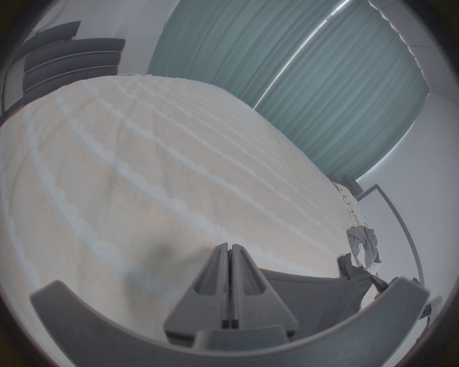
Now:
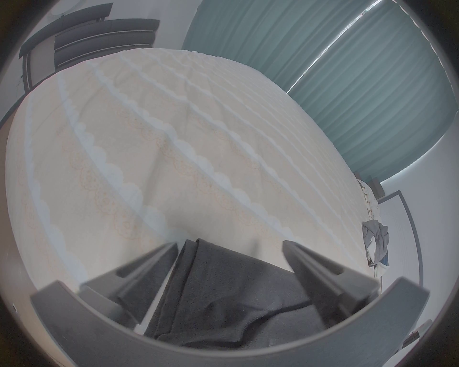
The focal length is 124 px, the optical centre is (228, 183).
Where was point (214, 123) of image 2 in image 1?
[148, 190]
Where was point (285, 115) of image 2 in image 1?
[253, 137]
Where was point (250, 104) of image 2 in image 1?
[208, 135]
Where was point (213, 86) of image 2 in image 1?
[159, 119]
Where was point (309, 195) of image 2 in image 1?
[287, 245]
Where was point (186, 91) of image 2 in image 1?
[116, 139]
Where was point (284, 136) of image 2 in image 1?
[252, 171]
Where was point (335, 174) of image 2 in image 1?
[312, 192]
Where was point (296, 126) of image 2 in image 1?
[266, 149]
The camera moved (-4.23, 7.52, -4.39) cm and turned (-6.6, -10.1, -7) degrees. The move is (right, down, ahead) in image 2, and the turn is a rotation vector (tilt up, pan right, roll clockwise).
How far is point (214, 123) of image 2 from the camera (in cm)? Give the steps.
In image 1: (148, 190)
Lens distortion: too large to triangulate
Depth ≈ 17.8 cm
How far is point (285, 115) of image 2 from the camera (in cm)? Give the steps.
In image 1: (253, 137)
Lens distortion: too large to triangulate
Depth ≈ 41.4 cm
